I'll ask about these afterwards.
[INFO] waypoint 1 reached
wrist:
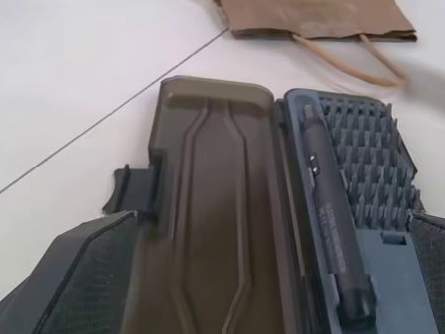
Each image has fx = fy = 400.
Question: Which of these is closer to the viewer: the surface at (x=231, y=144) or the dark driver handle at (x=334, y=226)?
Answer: The dark driver handle at (x=334, y=226).

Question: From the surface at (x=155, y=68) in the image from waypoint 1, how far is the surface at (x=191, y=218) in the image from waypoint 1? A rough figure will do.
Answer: 15 cm.

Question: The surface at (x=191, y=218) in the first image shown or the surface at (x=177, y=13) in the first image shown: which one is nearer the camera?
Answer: The surface at (x=191, y=218) in the first image shown.

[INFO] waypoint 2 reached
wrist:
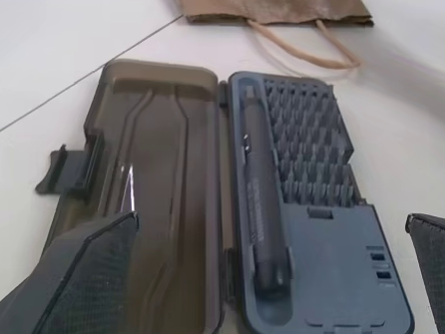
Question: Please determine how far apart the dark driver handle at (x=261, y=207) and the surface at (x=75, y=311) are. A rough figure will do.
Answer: 13 cm.

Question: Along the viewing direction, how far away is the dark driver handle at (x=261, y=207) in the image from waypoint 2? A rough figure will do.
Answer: 19 cm.

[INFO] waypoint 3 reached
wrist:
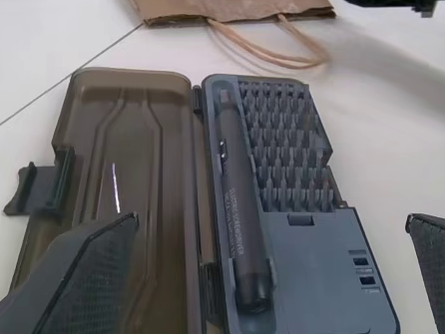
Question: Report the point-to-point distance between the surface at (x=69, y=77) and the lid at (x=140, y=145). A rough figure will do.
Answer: 9 cm.

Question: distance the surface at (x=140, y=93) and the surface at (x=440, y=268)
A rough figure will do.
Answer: 23 cm.

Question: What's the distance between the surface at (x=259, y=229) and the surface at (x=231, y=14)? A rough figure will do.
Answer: 27 cm.

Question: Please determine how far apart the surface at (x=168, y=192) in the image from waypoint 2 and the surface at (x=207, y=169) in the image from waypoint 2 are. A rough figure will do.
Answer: 3 cm.

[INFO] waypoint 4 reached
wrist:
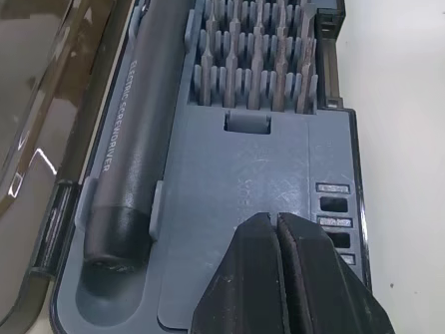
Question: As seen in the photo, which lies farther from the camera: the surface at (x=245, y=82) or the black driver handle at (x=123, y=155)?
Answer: The surface at (x=245, y=82).

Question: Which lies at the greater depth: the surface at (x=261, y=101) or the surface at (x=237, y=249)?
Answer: The surface at (x=261, y=101).

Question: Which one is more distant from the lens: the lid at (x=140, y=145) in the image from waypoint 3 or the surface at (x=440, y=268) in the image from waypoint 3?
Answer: The lid at (x=140, y=145) in the image from waypoint 3.

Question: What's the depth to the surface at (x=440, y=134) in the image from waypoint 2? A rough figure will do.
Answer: 30 cm.

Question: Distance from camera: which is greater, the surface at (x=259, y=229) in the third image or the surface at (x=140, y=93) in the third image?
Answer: The surface at (x=140, y=93) in the third image.

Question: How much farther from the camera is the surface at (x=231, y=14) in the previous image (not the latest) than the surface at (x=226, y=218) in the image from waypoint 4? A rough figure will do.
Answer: 29 cm.

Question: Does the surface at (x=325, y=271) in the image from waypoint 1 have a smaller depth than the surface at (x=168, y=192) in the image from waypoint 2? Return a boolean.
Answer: True

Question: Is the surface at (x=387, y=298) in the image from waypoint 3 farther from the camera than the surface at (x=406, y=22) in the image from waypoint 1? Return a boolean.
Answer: False

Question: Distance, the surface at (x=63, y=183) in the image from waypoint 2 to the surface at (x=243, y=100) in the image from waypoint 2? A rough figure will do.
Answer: 12 cm.

